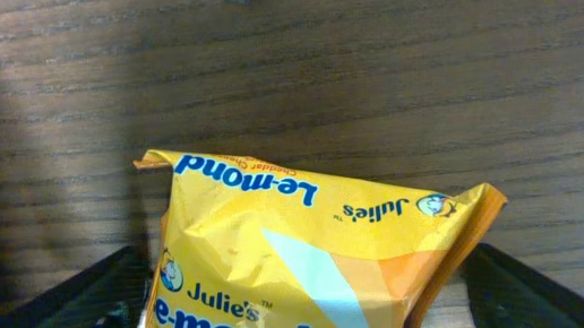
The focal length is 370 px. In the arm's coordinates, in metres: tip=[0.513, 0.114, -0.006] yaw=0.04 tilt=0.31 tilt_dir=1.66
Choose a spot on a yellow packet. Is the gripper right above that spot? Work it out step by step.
Yellow packet: pixel (310, 257)
Going straight down, the gripper lands at: (300, 275)
Gap right in the picture ≈ 0.002 m
Gap up in the picture ≈ 0.017 m
Picture right, in the arm's axes = (cos(yaw), sin(yaw)) = (cos(0.04), sin(0.04)) = (0.999, 0.040)
Picture up, in the arm's axes = (-sin(yaw), cos(yaw)) = (-0.040, 0.999)
Move = gap right · picture right + gap up · picture up = 0.002 · (0.999, 0.040) + 0.017 · (-0.040, 0.999) = (0.001, 0.017) m
New position = tip + move = (0.513, 0.114) + (0.001, 0.017) = (0.514, 0.131) m
Length of the move = √(0.001² + 0.017²) = 0.017 m
Lined up (within 0.02 m)? 0.017 < 0.02, so yes
